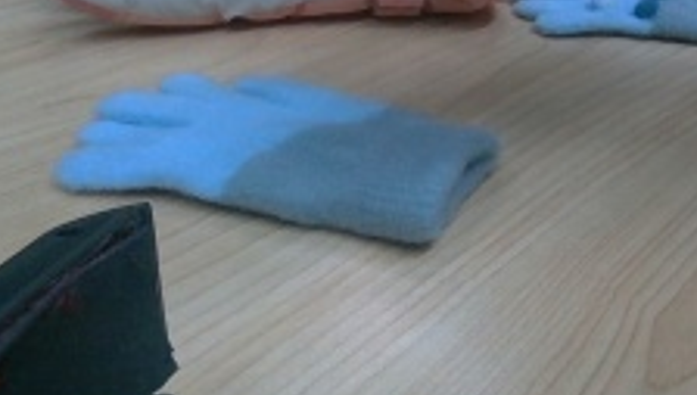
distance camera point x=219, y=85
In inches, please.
10.5 inches

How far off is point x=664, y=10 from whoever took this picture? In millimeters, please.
310 millimeters

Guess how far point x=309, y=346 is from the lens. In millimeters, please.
166 millimeters

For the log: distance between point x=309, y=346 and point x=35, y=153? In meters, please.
0.129 meters

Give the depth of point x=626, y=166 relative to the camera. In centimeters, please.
22.6 centimeters

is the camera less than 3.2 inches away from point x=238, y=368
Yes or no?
no

